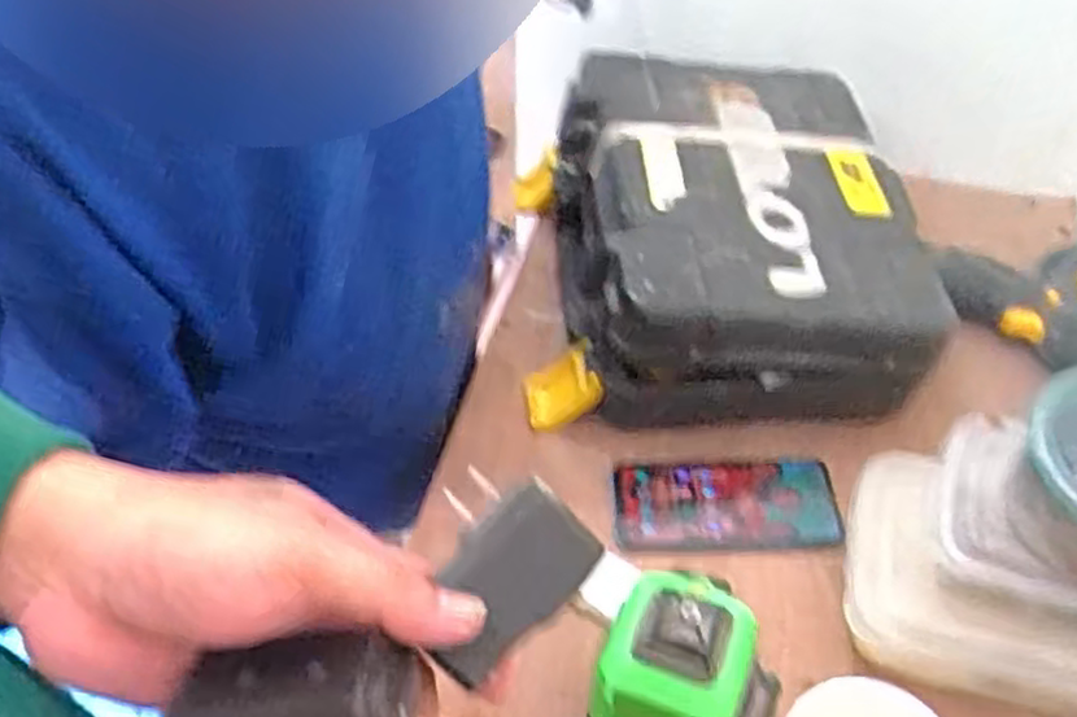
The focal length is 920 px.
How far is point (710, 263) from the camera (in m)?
0.68
